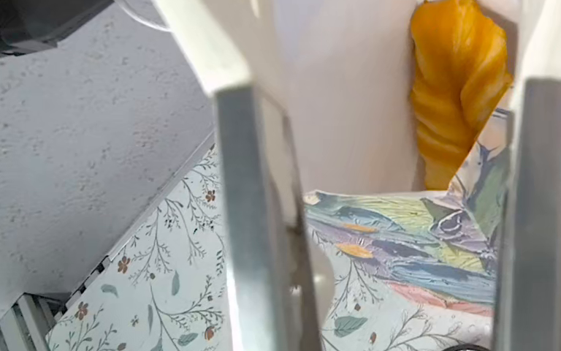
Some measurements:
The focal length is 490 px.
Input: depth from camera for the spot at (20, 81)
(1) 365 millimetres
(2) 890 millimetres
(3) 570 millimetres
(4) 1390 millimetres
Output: 3
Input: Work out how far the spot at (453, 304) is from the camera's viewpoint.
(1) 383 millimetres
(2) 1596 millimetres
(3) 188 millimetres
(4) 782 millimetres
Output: 1
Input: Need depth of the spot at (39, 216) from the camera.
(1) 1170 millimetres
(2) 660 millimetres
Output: 2
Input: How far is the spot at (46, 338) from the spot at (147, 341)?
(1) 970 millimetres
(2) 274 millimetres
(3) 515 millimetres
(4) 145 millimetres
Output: 4
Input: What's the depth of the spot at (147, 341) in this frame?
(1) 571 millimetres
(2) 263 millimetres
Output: 1
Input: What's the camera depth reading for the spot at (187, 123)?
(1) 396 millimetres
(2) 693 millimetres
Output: 2
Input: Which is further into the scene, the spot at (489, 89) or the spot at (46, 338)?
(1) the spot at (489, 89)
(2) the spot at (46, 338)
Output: 2
